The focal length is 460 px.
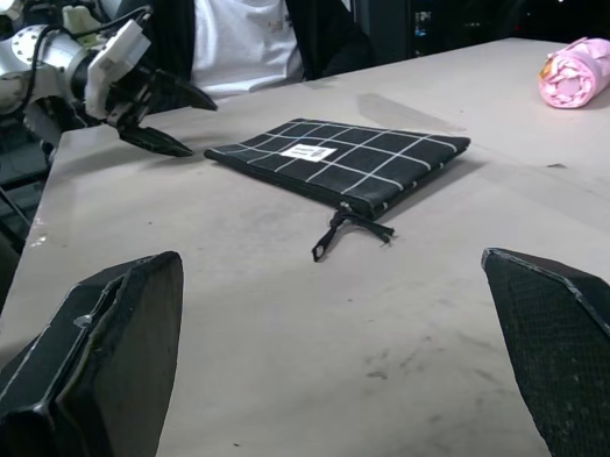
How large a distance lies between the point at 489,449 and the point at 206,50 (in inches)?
32.88

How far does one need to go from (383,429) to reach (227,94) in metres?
0.792

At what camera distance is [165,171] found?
1.513 ft

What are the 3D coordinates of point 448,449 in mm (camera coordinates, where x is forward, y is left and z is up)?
(174, -52, -81)

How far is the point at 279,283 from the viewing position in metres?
0.272

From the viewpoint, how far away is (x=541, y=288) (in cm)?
8.2

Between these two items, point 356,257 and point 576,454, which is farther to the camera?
point 356,257

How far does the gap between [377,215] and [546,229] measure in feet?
0.338

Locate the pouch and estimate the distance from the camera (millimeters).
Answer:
(343,155), 396 millimeters

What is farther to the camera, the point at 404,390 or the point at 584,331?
the point at 404,390

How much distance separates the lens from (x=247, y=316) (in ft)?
0.819

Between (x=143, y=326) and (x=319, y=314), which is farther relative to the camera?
(x=319, y=314)

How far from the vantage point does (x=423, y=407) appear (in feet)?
0.624

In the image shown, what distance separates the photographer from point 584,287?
0.075 m

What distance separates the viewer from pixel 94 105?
1.470ft

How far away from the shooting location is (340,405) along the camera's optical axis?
0.195 metres

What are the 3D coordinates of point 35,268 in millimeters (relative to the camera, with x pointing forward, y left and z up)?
(332, 200, -30)

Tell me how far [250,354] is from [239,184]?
0.700 feet
